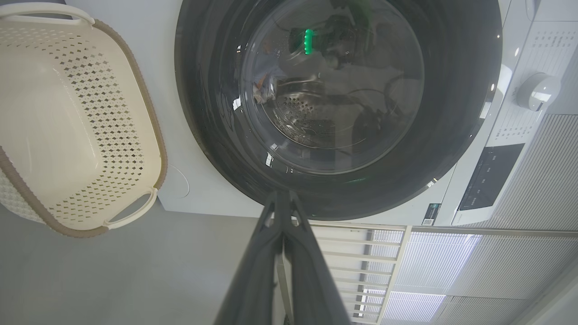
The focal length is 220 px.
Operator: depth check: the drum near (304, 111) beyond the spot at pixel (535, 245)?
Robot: No
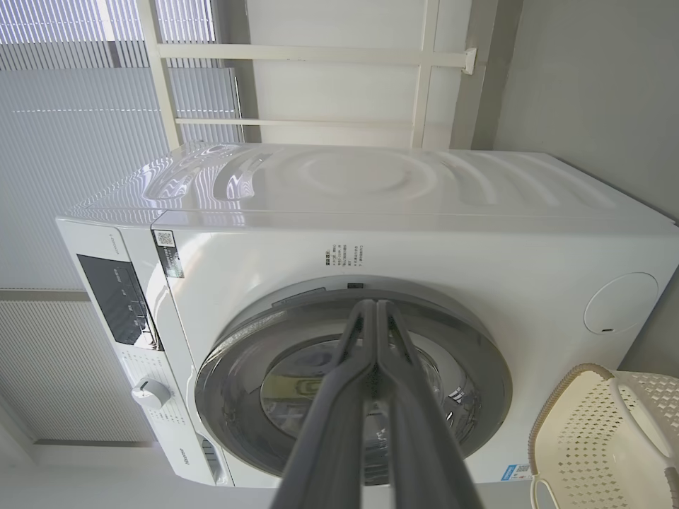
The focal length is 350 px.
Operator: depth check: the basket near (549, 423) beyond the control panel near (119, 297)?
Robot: Yes
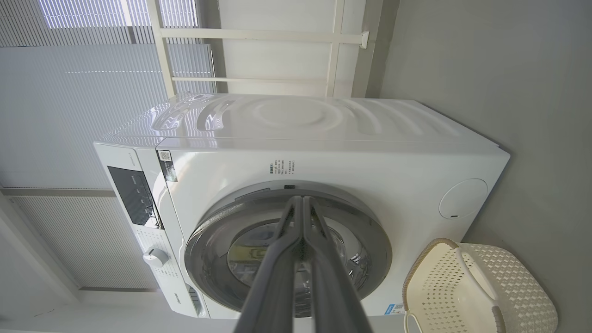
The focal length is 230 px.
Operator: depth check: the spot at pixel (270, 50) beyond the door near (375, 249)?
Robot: Yes
